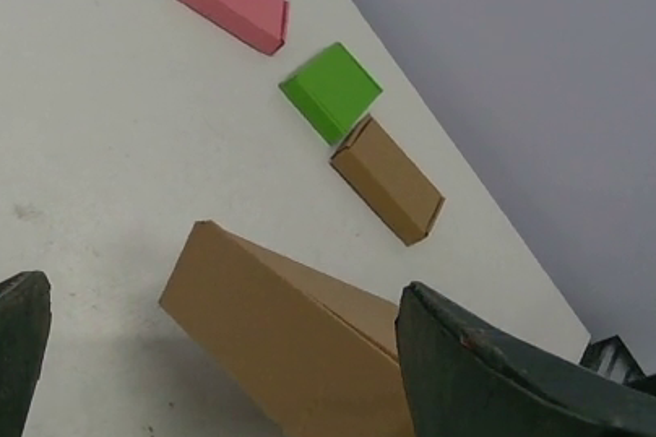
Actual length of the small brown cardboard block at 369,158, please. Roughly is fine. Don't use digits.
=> five inches
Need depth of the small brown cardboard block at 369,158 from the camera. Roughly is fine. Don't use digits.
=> twenty-seven inches
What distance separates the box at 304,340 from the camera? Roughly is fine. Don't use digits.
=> twelve inches
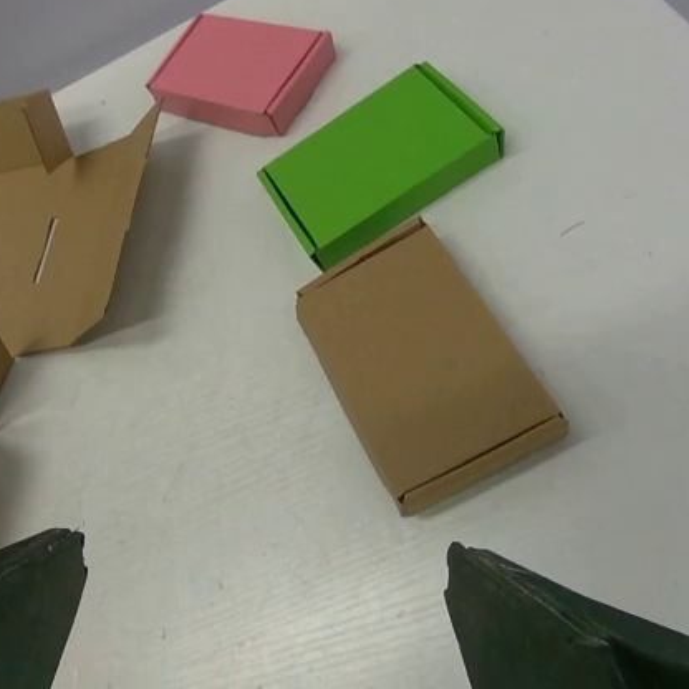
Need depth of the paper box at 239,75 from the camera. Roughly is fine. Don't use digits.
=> seventeen inches
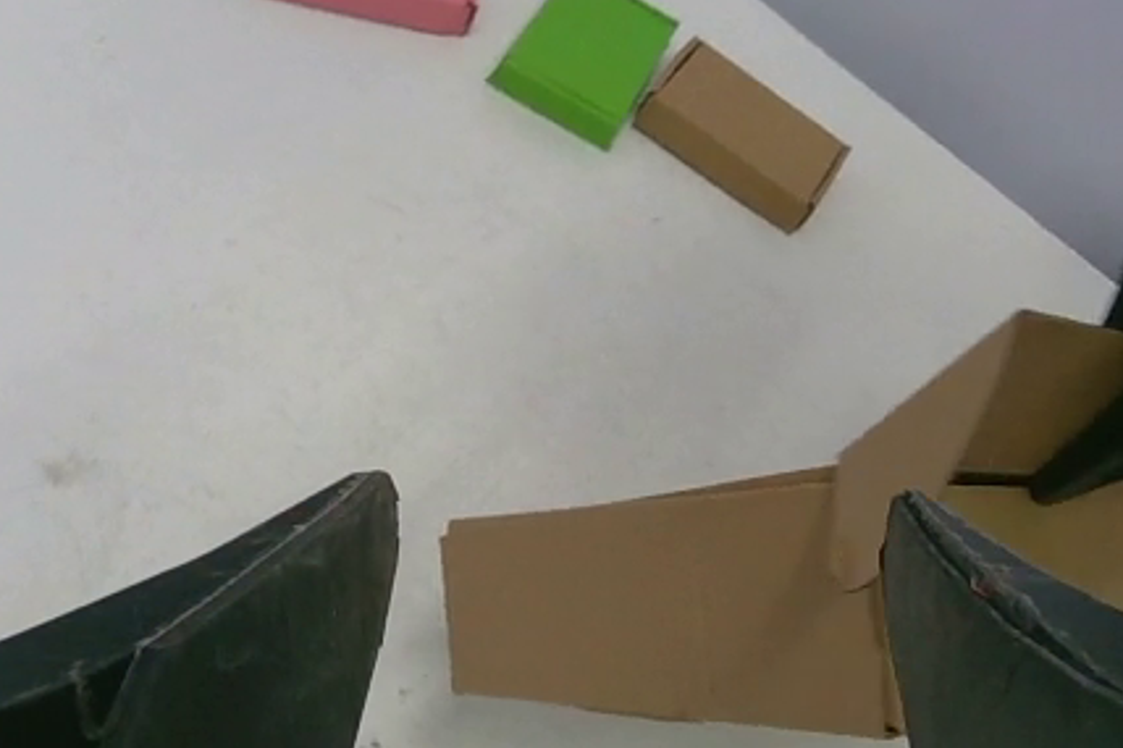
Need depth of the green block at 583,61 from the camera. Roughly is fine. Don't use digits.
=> twenty-six inches
